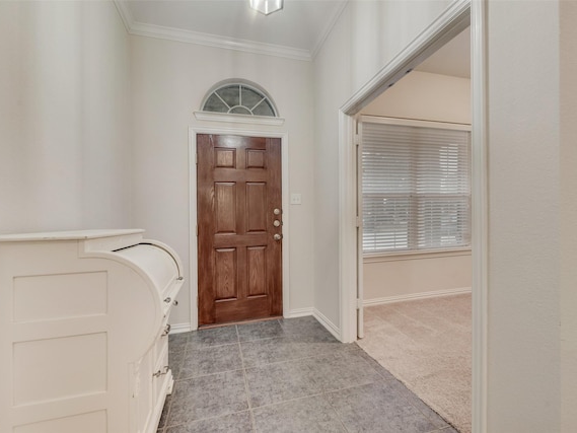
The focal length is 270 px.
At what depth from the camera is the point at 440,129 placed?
331cm

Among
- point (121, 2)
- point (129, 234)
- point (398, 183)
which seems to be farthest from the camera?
point (398, 183)

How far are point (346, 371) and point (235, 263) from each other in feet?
4.80

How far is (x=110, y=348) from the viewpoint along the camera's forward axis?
0.99m

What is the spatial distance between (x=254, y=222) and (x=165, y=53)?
6.19ft

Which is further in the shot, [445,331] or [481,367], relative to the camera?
[445,331]

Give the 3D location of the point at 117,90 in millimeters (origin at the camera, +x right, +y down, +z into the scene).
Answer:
(-1410, -1038, 2214)

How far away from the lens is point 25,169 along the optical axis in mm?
1219

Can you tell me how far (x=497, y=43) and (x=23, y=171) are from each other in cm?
205

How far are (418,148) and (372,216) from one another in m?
1.05

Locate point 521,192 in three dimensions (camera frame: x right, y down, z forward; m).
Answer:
(0.83, -0.09, 0.93)

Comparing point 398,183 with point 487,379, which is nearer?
point 487,379

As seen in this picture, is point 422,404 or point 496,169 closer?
point 496,169

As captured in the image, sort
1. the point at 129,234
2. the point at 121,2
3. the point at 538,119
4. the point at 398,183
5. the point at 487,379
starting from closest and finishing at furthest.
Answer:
1. the point at 538,119
2. the point at 487,379
3. the point at 129,234
4. the point at 121,2
5. the point at 398,183

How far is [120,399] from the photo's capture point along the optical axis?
100cm

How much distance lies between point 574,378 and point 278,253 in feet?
7.61

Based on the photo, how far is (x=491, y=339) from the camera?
105 centimetres

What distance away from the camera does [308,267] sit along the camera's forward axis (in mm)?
3006

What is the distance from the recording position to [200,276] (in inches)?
106

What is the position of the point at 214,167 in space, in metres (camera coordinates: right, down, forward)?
(-0.75, -0.50, 2.73)

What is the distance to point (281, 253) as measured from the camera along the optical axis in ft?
9.57

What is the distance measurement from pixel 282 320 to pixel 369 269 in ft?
3.90

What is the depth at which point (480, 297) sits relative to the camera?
1.08 m
